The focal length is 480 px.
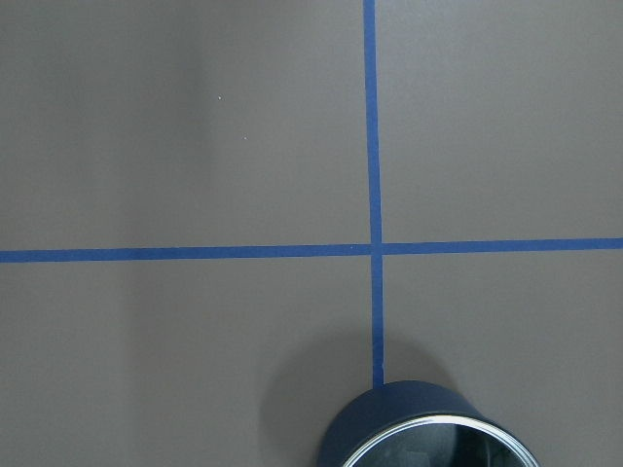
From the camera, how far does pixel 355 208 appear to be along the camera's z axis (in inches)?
16.49

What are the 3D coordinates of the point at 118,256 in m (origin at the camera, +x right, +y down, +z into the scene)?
(-0.199, 0.019, 0.403)

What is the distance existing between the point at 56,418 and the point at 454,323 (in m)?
0.35

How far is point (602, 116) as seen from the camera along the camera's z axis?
17.16 inches

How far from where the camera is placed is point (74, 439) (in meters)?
0.40

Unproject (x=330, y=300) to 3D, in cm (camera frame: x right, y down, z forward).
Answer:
(-2.0, 5.8, 41.8)

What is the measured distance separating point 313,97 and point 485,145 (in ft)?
0.52

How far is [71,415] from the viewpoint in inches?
15.78

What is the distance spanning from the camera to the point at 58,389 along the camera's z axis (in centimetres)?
40.0

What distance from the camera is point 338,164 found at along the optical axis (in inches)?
16.41

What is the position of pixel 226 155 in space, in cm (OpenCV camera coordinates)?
(-10.9, -6.8, 40.9)

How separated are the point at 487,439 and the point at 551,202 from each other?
21.5 centimetres

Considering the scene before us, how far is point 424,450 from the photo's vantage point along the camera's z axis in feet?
1.40

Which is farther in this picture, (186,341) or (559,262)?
(559,262)

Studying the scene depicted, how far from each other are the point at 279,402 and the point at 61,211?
0.808 feet

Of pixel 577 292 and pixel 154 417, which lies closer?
pixel 154 417

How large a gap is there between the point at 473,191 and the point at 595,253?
12.9cm

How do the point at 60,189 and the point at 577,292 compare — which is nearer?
the point at 60,189

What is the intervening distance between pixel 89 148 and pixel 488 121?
0.35 m

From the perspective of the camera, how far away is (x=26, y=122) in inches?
15.54

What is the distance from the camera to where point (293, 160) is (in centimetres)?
41.4
